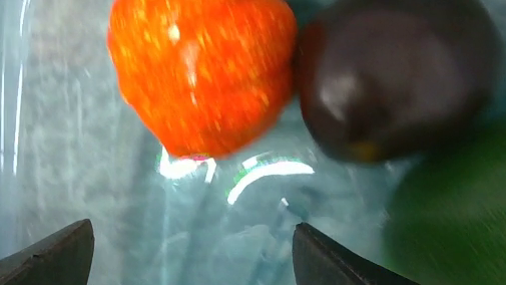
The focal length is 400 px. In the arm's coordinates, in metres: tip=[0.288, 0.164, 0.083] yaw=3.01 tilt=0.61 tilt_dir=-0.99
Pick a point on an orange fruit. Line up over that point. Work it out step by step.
Orange fruit: at (201, 49)
Going straight down, the gripper lands at: (252, 167)
Offset right in the picture ~ 0.002 m
Offset up in the picture ~ 0.066 m
Picture right, in the arm's axes = (cos(yaw), sin(yaw)) = (cos(3.01), sin(3.01)) = (-0.991, 0.131)
Picture up, in the arm's axes = (-sin(yaw), cos(yaw)) = (-0.131, -0.991)
Move = offset right * picture right + offset up * picture up = 0.002 * (-0.991, 0.131) + 0.066 * (-0.131, -0.991) = (-0.011, -0.065) m
Target = tip + move = (0.288, 0.164) + (-0.011, -0.065) = (0.277, 0.099) m
Length of the move = sqrt((-0.011)**2 + (-0.065)**2) = 0.066 m
Lined up to begin with (within 0.02 m)? 0.066 >= 0.02, so no
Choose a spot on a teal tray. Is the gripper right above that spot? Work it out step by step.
Teal tray: at (26, 124)
Going straight down, the gripper lands at: (252, 167)
Offset right in the picture ~ -0.159 m
Offset up in the picture ~ 0.005 m
Picture right, in the arm's axes = (cos(yaw), sin(yaw)) = (cos(3.01), sin(3.01)) = (-0.991, 0.131)
Picture up, in the arm's axes = (-sin(yaw), cos(yaw)) = (-0.131, -0.991)
Move = offset right * picture right + offset up * picture up = -0.159 * (-0.991, 0.131) + 0.005 * (-0.131, -0.991) = (0.157, -0.026) m
Target = tip + move = (0.288, 0.164) + (0.157, -0.026) = (0.445, 0.138) m
Length of the move = sqrt(0.157**2 + (-0.026)**2) = 0.159 m
Lined up (within 0.02 m)? 0.159 >= 0.02, so no
